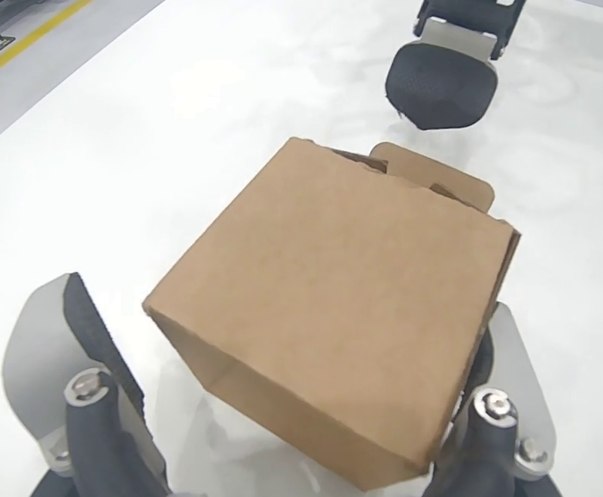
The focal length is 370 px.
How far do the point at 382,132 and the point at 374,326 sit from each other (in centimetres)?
20.9

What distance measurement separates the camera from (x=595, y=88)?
0.312 m

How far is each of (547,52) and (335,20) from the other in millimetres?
198

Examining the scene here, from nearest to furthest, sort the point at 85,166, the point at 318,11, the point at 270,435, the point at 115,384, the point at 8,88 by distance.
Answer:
the point at 115,384 < the point at 270,435 < the point at 85,166 < the point at 318,11 < the point at 8,88

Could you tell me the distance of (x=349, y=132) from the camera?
268mm

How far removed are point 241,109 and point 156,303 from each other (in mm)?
223

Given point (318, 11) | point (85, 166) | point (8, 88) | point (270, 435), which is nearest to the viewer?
point (270, 435)

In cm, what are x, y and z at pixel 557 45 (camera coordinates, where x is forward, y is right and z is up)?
(35.1, 23.9, 19.0)

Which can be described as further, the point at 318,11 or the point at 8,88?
the point at 8,88

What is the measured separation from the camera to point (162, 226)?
21.6cm

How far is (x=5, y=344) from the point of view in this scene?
0.170 m

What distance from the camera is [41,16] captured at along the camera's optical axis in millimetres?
1868

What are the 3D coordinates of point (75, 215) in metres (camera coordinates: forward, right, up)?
(0.220, -0.136, 0.020)

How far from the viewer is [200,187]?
0.235 metres

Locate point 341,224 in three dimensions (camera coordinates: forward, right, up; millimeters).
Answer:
(108, 12, 7)

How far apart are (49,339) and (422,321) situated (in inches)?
3.46

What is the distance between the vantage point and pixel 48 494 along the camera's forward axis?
0.068m

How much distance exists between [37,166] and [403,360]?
0.270 metres

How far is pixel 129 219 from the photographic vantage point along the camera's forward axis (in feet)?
0.718

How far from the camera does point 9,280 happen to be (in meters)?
0.192

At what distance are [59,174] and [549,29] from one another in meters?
0.454

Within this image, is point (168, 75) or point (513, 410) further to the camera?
point (168, 75)
